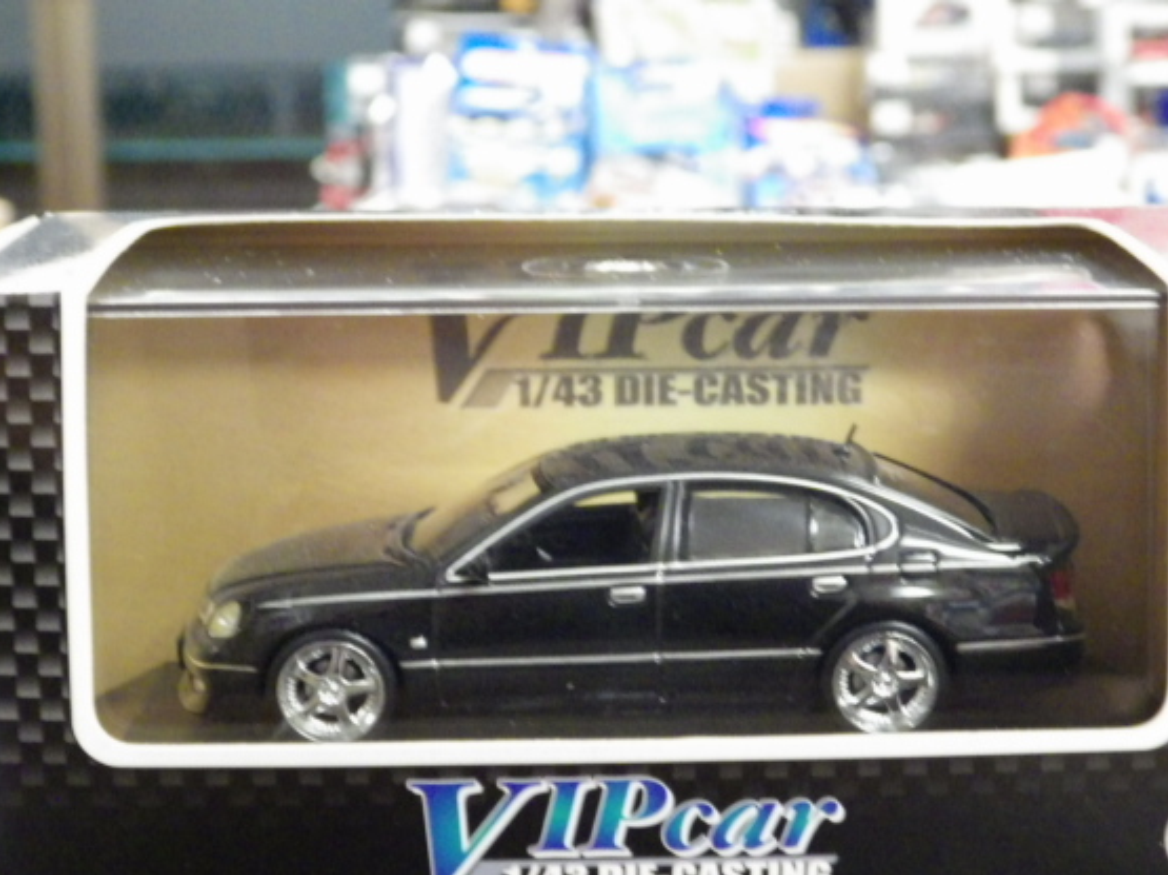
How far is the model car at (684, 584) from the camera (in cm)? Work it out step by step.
Endpoints: (179, 634), (1077, 617)
Physical span ≈ 11.1 cm
Apparent span = sqrt((1077 - 179)^2 + (634 - 617)^2) = 898 px
Focal length ≈ 2760 px
Depth = focal length * physical span / apparent span = 2760 * 11.1 / 898 = 34.1 cm
